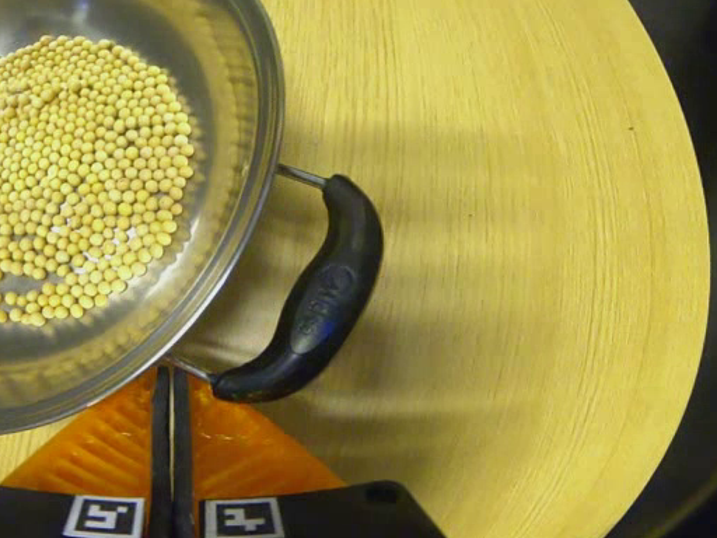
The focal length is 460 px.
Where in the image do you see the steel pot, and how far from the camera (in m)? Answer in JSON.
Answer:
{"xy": [17, 178], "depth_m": 0.159}

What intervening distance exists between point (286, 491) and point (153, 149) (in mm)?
163

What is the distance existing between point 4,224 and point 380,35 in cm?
23.2

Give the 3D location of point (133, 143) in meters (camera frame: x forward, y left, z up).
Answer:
(0.172, 0.098, 0.063)

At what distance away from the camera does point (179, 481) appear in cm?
8.2

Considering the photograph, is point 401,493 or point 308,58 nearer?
point 401,493

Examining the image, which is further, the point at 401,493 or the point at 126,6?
the point at 126,6

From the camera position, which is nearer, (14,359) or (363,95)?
(14,359)

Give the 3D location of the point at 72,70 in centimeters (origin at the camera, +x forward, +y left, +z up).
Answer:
(17.0, 13.8, 11.3)

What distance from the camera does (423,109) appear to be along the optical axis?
22.0 cm

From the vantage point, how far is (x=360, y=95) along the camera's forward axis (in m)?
0.22

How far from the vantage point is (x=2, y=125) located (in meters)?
0.16

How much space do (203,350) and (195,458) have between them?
91mm

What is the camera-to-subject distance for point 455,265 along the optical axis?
207 millimetres

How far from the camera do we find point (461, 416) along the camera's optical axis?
0.639 ft

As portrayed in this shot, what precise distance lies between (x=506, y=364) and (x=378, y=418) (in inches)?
2.54

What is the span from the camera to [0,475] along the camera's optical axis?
0.15 metres

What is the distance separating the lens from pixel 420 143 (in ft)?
0.71
